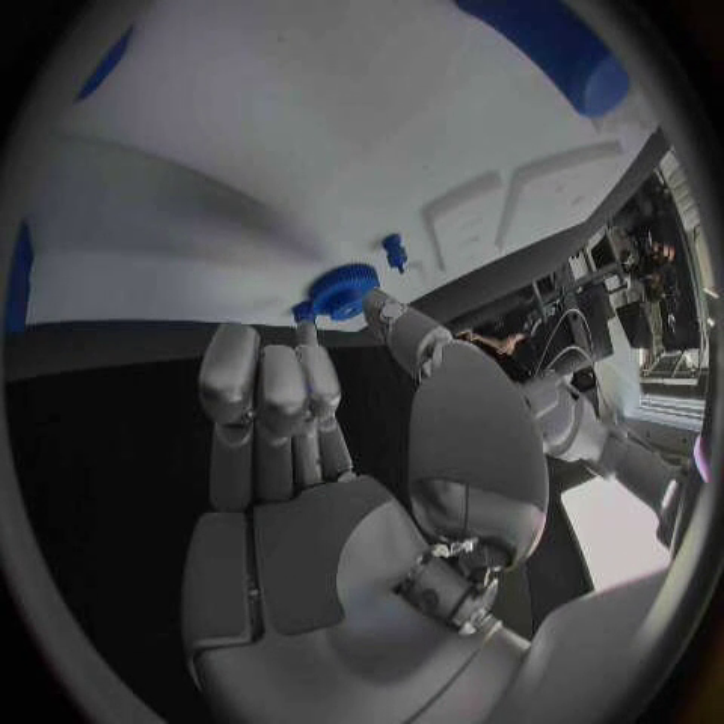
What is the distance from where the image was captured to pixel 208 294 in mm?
112

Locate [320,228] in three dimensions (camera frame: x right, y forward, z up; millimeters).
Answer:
(-20, 104, 59)

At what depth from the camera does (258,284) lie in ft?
0.420

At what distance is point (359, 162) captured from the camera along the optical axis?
0.232ft

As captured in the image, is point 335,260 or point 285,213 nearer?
point 285,213

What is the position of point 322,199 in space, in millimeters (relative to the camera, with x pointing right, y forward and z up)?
(-16, 85, 62)

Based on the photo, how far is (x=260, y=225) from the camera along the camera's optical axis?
0.085m

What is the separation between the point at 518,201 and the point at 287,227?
0.166 m

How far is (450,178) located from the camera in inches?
3.52

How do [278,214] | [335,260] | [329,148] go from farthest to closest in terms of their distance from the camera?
[335,260] → [278,214] → [329,148]

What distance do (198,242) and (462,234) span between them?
0.173 metres

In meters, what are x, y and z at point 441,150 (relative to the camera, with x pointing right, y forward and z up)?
(0.040, 0.071, 0.079)

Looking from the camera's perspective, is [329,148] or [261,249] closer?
[329,148]

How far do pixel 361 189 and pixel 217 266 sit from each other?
85 millimetres

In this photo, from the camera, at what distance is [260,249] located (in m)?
0.100

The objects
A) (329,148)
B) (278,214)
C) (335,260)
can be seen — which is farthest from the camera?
(335,260)

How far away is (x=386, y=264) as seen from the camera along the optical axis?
0.550ft

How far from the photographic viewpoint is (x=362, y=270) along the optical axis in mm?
150

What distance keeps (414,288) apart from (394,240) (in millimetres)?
125

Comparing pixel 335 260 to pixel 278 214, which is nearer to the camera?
pixel 278 214

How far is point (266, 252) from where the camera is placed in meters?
0.105

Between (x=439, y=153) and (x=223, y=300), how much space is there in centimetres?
15.1

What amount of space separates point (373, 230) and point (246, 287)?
0.090 metres
